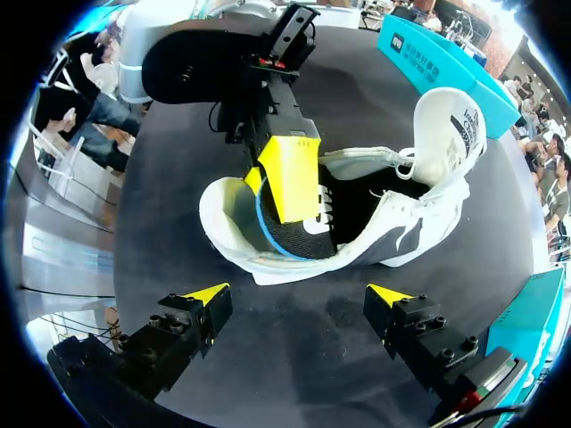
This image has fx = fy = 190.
The depth at the spot at pixel 371,372 is 0.162m.
The depth at the spot at pixel 282,305 is 0.190m.
The depth at the shoe at 401,227 is 0.114m.
The depth at the spot at pixel 418,269 is 0.196m.
The depth at the spot at pixel 221,169 is 0.236m.
The depth at the spot at pixel 227,220 is 0.096m.
